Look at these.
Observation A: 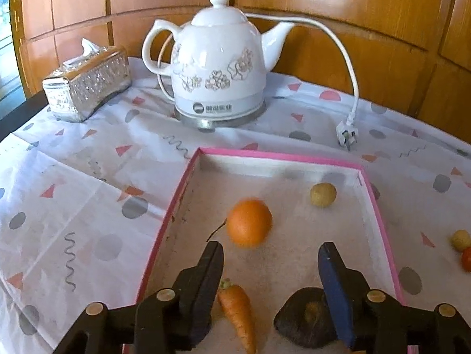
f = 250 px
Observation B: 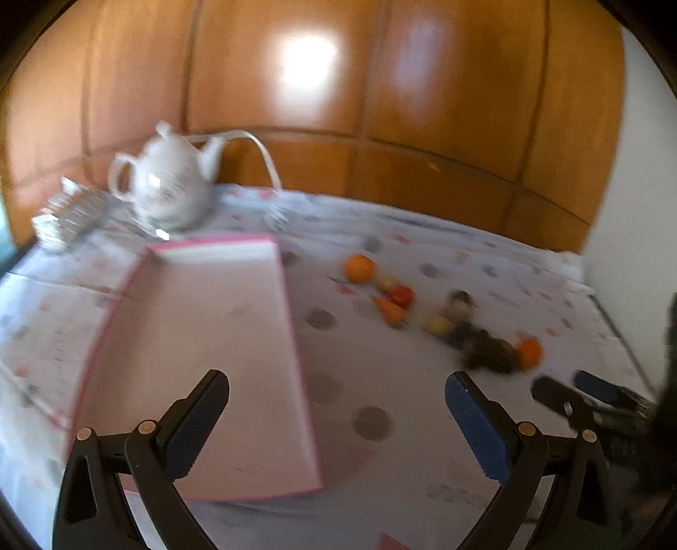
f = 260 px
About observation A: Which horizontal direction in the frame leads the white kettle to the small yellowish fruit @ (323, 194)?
right
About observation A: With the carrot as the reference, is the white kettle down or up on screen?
up
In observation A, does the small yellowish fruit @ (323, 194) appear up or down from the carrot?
up
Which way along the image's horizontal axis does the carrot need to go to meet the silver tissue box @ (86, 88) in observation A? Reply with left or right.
left
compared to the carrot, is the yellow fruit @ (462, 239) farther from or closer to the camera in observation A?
farther
